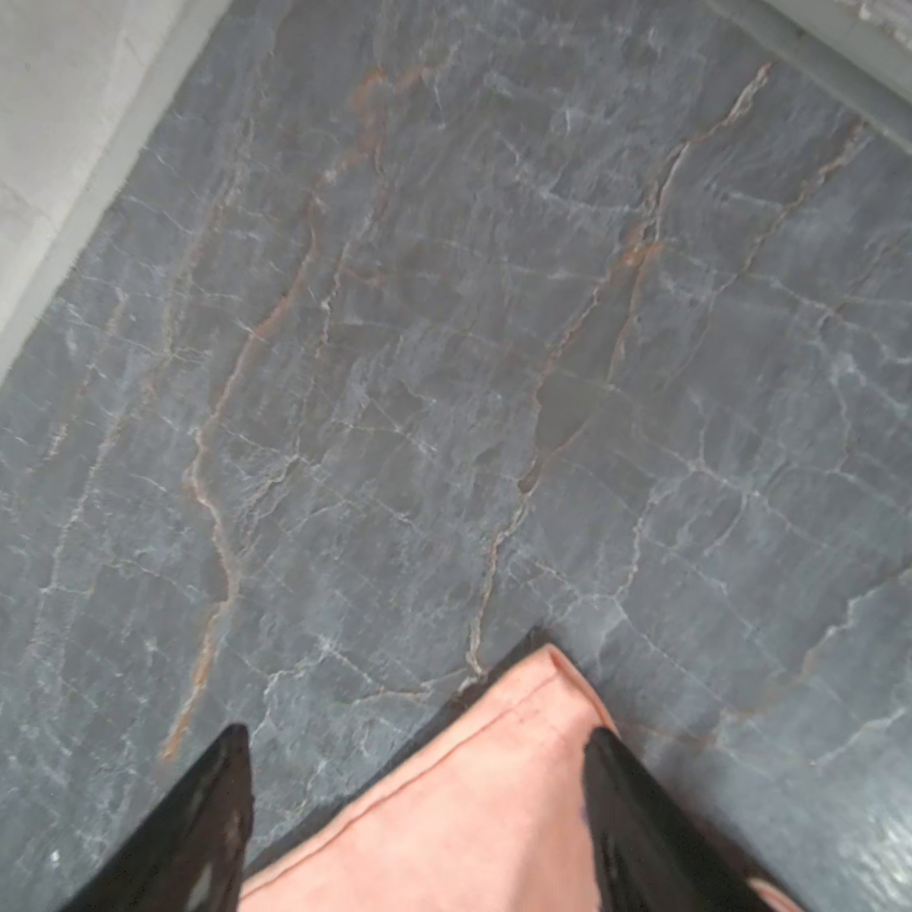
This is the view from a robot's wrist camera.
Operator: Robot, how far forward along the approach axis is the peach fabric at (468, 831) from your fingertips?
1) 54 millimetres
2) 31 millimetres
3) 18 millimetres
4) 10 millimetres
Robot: 2
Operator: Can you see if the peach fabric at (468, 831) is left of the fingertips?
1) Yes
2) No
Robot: 2
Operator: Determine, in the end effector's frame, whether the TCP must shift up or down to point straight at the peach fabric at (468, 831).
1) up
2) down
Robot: 2
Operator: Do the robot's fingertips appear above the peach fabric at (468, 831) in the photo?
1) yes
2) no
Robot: 1
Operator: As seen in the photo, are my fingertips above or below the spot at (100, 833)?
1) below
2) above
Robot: 2
